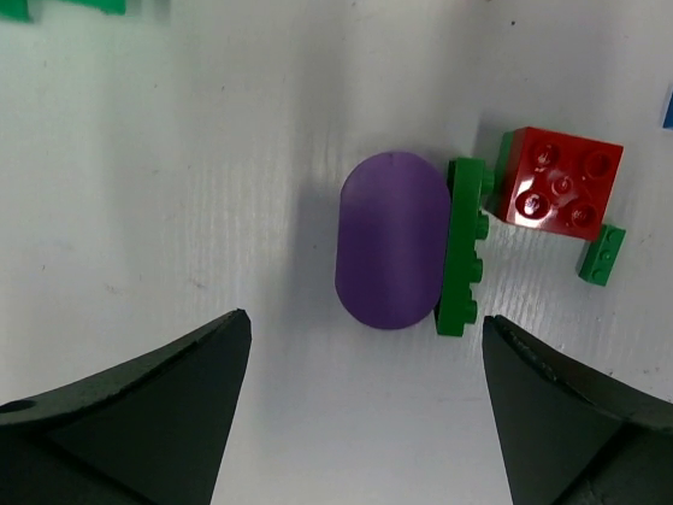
> My fingers vs the purple rounded brick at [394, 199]: how far apart, left to right in cm?
right by 0.9 centimetres
> Question for the scene: gripper goes 2 centimetres ahead in its facing direction — is the purple rounded brick still beyond it?
yep
